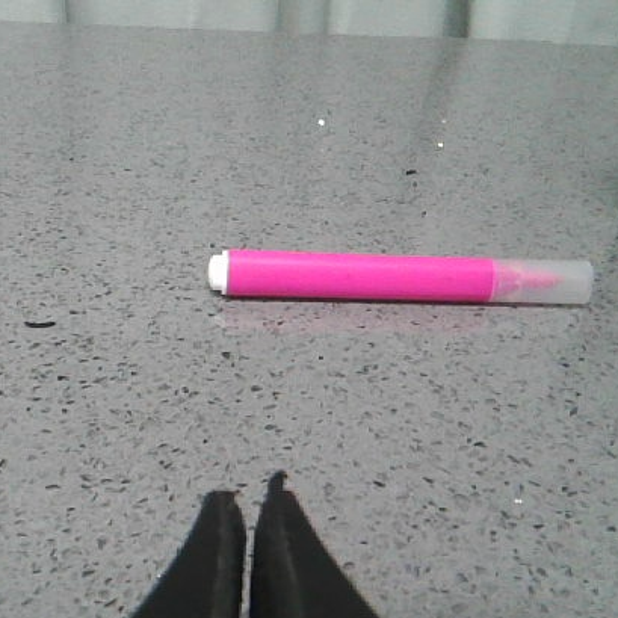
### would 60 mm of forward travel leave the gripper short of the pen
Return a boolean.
True

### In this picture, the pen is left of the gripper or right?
right

